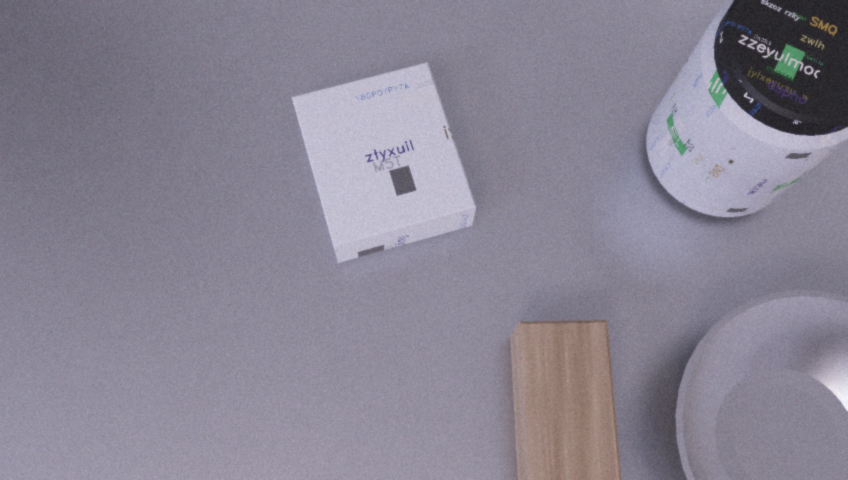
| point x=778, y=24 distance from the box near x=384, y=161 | 7.2 inches |
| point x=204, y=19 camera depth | 18.2 inches |
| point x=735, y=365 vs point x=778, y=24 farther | point x=735, y=365 |
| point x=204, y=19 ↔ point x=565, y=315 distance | 9.9 inches |
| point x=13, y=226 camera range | 16.7 inches |
